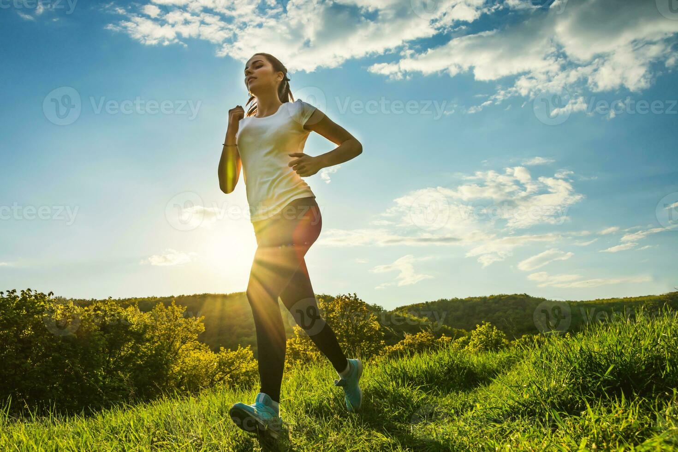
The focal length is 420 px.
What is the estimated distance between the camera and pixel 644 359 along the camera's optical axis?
2217 millimetres

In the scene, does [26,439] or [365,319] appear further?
[365,319]

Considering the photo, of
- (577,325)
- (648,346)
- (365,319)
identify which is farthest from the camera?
(365,319)

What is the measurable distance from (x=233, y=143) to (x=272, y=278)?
103cm

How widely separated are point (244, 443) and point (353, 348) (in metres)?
18.1

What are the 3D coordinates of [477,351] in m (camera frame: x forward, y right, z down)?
(5.55, 1.84, 1.68)

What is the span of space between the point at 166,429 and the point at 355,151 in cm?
211

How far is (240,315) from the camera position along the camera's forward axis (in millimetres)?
72062

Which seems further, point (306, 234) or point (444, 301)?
point (444, 301)

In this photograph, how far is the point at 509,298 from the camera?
61750mm

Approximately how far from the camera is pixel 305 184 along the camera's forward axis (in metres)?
2.68

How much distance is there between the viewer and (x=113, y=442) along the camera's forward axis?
2.34 m

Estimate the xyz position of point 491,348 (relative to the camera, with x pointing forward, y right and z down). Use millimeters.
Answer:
(5766, 2118, 1702)

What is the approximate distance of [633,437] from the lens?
161 cm

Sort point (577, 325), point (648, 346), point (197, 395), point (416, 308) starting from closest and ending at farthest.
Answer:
point (648, 346) → point (577, 325) → point (197, 395) → point (416, 308)

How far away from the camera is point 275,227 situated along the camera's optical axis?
253 cm

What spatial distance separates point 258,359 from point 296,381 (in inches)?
54.0

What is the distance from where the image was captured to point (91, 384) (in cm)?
2112

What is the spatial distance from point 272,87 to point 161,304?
105 feet

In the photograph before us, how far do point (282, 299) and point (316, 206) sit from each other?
2.08ft

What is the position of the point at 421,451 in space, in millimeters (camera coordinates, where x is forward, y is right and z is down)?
(2168, 431, 1173)

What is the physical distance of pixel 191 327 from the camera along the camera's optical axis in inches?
1323

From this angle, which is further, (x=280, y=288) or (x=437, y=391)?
(x=437, y=391)
